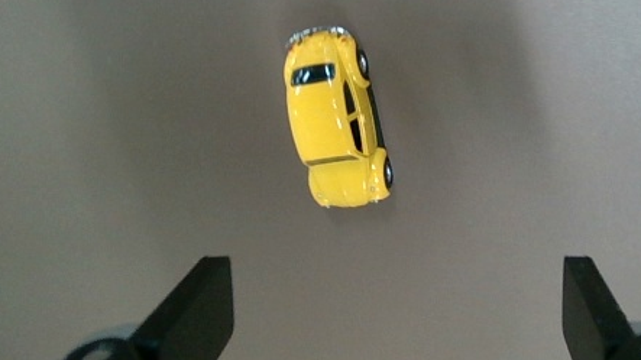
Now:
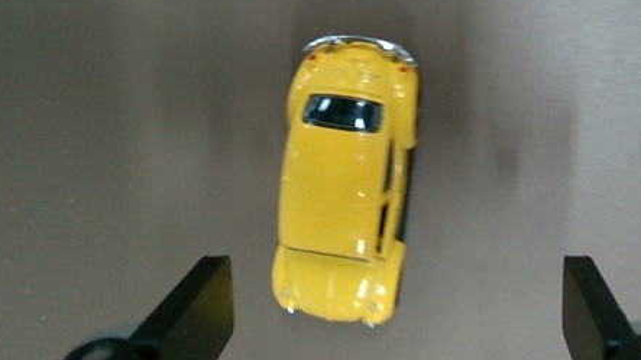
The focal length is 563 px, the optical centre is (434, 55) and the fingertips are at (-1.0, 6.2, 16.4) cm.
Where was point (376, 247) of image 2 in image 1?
[358, 148]
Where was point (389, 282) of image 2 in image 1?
[379, 172]
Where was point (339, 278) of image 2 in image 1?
[345, 175]
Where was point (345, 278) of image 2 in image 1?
[348, 174]
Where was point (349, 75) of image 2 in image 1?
[313, 52]
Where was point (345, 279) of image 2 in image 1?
[349, 175]
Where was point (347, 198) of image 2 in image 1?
[330, 122]
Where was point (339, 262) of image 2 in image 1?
[341, 165]
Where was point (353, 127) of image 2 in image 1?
[321, 81]
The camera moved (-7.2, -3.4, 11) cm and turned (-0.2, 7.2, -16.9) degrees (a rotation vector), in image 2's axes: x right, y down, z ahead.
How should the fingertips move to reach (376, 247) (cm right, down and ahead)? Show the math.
Match in image 1: (358, 148)
Lens distortion: small
Corrected for the turn = (358, 148) rotated by (0.2, -7.2, 16.9) degrees = (261, 111)
Shift in y = 111 − 247 = -136 px
Pixels from centre = 111 − 55 = 56 px
Depth = (focal length × move down − pixels from centre × move ahead) ÷ shift = (563 × (-3.4) − 56 × 11) ÷ (-136) = (-1914.2 − 616) ÷ (-136) = -2530.2 ÷ (-136) = 18.6 cm
Right of the camera = (x − centre x) × depth ÷ focal length = (376 − 434) × 18.6 ÷ 563 = -1.9 cm
Down from the camera = (y − centre y) × depth ÷ focal length = (247 − 55) × 18.6 ÷ 563 = 6.3 cm
Offset = (right, down, depth) − fingertips = (-1.9, 6.3, 18.6) − (-1.0, 6.2, 16.4) = (-0.9, 0.1, 2.2) cm
Between the fingers? no
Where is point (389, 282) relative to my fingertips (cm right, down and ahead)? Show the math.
Match in image 1: (379, 172)
Lens distortion: small
Corrected for the turn = (379, 172) rotated by (0.2, -7.2, 16.9) degrees = (275, 141)
Shift in y = 141 − 282 = -141 px
Pixels from centre = 141 − 55 = 86 px
Depth = (focal length × move down − pixels from centre × move ahead) ÷ shift = (563 × (-3.4) − 86 × 11) ÷ (-141) = (-1914.2 − 946) ÷ (-141) = -2860.2 ÷ (-141) = 20.3 cm
Right of the camera = (x − centre x) × depth ÷ focal length = (389 − 434) × 20.3 ÷ 563 = -1.6 cm
Down from the camera = (y − centre y) × depth ÷ focal length = (282 − 55) × 20.3 ÷ 563 = 8.2 cm
Offset = (right, down, depth) − fingertips = (-1.6, 8.2, 20.3) − (-1.0, 6.2, 16.4) = (-0.6, 2.0, 3.9) cm
Between the fingers? no
